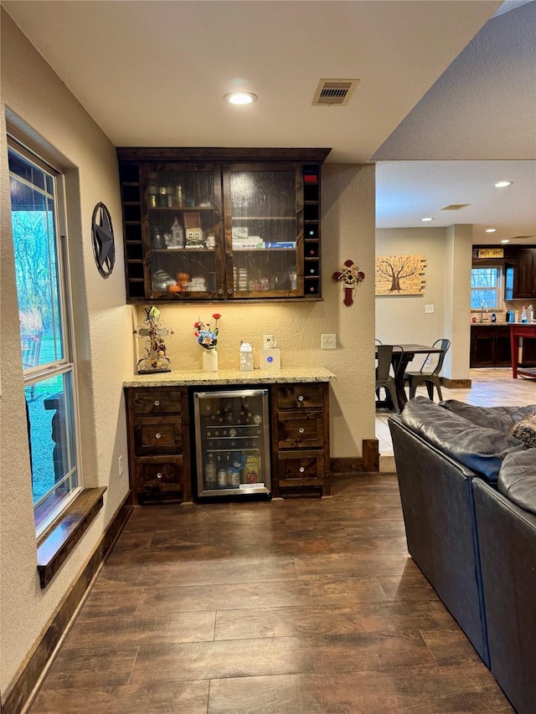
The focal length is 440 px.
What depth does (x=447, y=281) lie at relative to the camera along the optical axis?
685 cm

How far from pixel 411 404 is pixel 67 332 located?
185 centimetres

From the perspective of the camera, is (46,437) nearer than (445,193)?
Yes

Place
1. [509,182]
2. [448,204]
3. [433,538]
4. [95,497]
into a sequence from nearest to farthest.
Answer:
[433,538]
[95,497]
[509,182]
[448,204]

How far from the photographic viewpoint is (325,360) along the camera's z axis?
143 inches

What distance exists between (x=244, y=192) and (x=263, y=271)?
22.7 inches

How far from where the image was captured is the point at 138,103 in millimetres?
2367

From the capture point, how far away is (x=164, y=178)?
3.16 meters

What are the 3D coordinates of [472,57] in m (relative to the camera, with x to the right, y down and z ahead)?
(1.47, -2.15, 3.18)

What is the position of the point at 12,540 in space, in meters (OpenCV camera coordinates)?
(-0.88, 0.63, 1.53)

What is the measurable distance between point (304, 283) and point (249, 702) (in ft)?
8.41

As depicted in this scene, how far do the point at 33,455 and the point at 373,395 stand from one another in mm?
2551

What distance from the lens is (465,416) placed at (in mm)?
2242

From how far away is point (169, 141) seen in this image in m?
2.91

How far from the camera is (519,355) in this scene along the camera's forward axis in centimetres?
880

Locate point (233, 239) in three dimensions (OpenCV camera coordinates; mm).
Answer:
(-255, -862, 3256)

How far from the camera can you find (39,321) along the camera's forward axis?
2064 millimetres

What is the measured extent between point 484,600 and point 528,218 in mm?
6338

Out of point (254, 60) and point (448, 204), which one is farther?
point (448, 204)

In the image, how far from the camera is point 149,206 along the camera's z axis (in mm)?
3176

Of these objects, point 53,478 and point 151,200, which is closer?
point 53,478

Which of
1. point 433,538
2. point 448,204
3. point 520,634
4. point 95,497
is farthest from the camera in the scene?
point 448,204

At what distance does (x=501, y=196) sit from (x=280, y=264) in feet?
11.0
